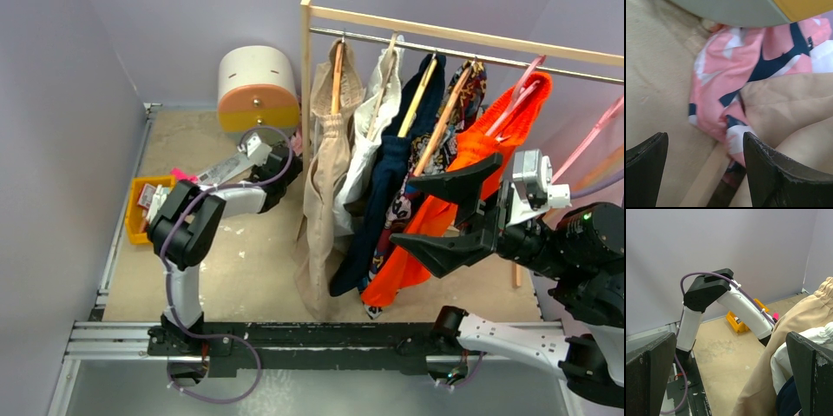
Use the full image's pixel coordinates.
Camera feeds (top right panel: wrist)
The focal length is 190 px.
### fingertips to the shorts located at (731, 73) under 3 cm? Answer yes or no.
no

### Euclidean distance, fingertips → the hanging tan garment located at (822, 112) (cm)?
12.8

